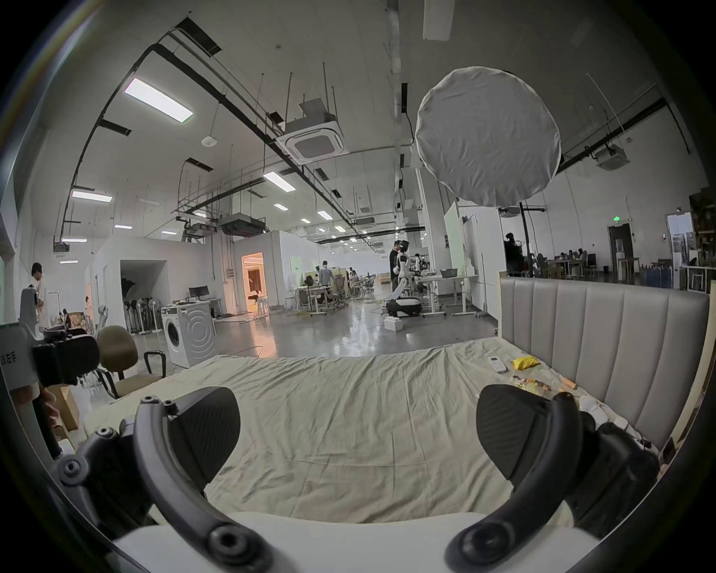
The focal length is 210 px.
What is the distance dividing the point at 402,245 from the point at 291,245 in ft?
15.883

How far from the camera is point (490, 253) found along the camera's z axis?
271.4 cm

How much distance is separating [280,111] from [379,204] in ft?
16.515

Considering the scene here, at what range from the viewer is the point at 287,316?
19.787 feet

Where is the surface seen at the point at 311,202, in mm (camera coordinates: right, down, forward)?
(-1797, -3240, 7609)

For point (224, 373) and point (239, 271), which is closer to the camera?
point (224, 373)

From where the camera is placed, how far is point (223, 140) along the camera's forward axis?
13.617 ft

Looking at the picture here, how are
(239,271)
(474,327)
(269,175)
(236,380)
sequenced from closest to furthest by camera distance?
(236,380) < (474,327) < (269,175) < (239,271)

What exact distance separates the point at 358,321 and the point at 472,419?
398.7cm

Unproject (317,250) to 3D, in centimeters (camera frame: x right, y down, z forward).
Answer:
(-154.6, -135.7, 785.7)

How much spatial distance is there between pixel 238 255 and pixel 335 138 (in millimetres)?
6223

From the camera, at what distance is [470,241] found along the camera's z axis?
368.4cm

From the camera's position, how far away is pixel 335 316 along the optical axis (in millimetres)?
5371

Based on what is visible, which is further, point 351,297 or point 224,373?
point 351,297

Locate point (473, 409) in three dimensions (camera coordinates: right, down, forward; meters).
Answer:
(0.361, 0.385, 0.531)

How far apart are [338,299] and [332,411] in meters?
6.009

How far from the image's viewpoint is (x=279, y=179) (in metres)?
4.272

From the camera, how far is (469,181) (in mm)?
1049

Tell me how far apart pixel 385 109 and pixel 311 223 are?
16.240 feet

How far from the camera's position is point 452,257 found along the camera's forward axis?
4260mm

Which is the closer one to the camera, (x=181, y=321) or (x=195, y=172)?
(x=181, y=321)

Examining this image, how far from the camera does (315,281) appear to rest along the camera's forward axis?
23.061ft

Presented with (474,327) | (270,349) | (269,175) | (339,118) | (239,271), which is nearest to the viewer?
(474,327)
